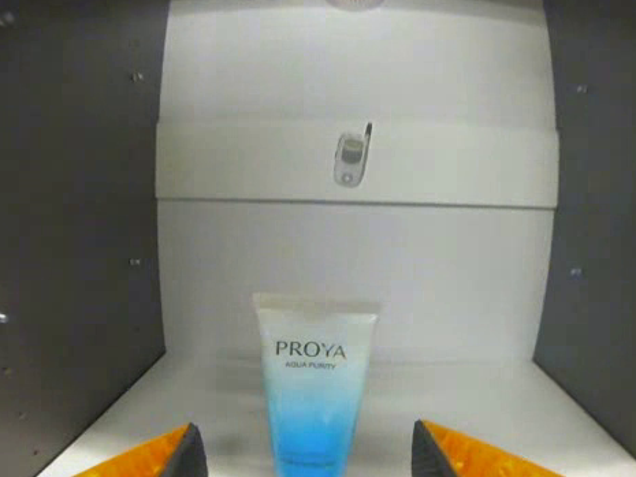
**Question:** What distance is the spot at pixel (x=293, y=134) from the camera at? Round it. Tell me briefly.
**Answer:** The distance between the lens and the spot at pixel (x=293, y=134) is 35cm.

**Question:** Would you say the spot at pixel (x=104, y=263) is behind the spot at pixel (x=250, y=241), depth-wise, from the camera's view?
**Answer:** No.

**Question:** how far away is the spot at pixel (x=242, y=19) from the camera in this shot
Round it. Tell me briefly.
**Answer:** The camera is separated from the spot at pixel (x=242, y=19) by 34cm.

